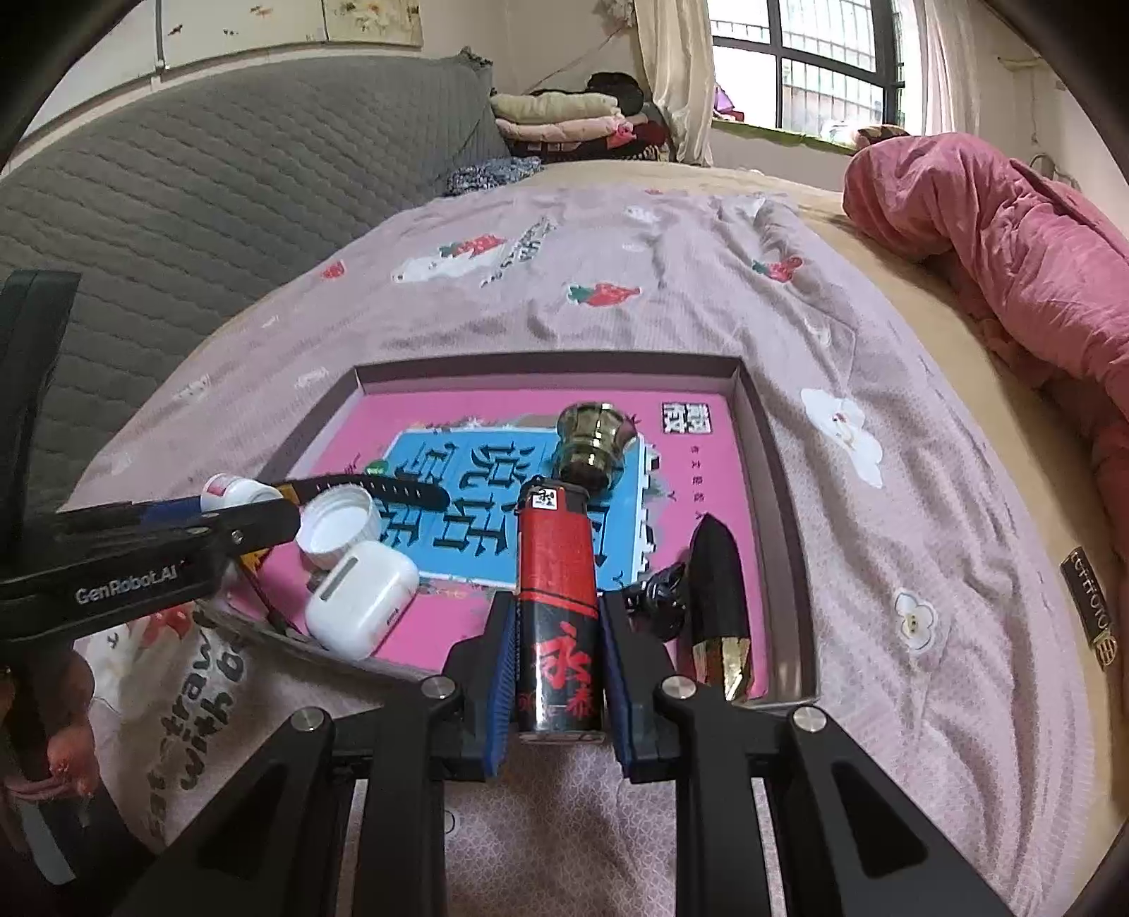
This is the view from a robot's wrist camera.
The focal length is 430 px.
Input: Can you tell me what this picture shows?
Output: A gripper holds a red and black lighter over a shallow pink-bottomed box of small items on a bed.
Input: What's the minimum gripper opening that fits around the rigid lighter at column 558, row 614?
Output: 0.8 inches
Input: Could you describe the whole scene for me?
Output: A bed with a pale pink strawberry-print cover fills most of the view, with a grey quilted surface on the left, pink bedding on the right, and folded bedding near a barred window at the back. On the bed is a shallow box with a pink bottom and Chinese lettering, holding small things such as a white case, a white cap and a brass-coloured metal piece. One black gripper in front holds a red and black lighter, while another marked GenRobot.AI reaches in from the left.
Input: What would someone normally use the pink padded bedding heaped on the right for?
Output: Keeping warm in bed
